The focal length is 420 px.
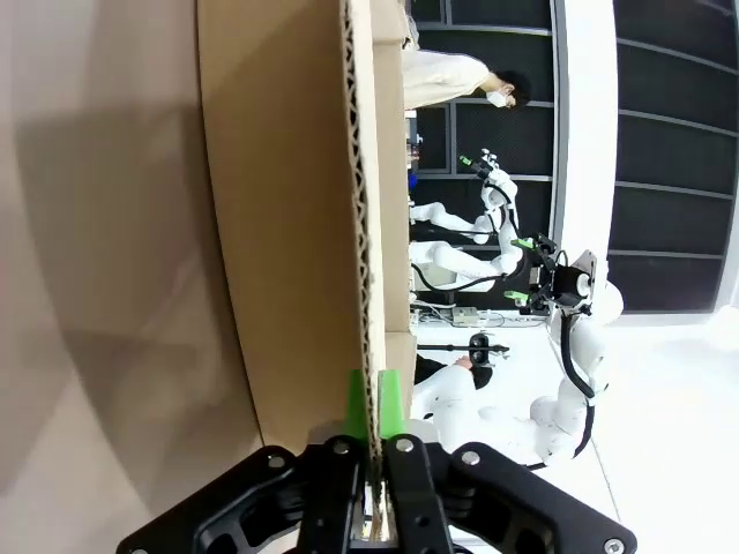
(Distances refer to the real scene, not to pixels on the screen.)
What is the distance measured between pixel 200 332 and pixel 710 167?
585.6 cm

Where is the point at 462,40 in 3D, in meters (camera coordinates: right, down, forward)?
(1.000, -2.590, 3.881)

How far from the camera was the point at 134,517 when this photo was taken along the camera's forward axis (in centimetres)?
14.2

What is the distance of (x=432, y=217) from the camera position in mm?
2862

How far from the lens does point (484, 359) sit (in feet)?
6.820

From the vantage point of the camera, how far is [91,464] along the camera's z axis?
0.124 meters

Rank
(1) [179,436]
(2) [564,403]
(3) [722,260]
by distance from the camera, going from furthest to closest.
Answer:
1. (3) [722,260]
2. (2) [564,403]
3. (1) [179,436]

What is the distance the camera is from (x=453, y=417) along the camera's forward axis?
0.974 meters

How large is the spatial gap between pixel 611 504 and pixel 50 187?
3.496 m

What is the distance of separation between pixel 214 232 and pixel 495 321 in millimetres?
5156

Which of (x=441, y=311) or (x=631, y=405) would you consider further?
(x=441, y=311)

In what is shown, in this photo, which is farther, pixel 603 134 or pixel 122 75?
pixel 603 134

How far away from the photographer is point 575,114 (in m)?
3.825

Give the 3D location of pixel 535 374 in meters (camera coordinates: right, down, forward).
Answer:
(1.774, 0.973, 4.157)

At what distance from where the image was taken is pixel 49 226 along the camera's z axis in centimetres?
11.0

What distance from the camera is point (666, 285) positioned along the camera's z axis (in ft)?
15.085

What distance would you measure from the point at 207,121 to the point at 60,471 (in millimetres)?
180

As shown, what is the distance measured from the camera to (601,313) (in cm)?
73.1

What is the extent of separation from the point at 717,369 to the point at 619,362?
1.322 metres

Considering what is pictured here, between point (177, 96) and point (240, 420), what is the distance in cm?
19.7

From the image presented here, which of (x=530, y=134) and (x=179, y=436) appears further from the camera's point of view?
(x=530, y=134)

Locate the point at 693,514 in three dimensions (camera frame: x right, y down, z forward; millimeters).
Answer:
(2482, 1766, 2127)

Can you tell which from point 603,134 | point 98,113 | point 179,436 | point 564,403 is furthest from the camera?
point 603,134
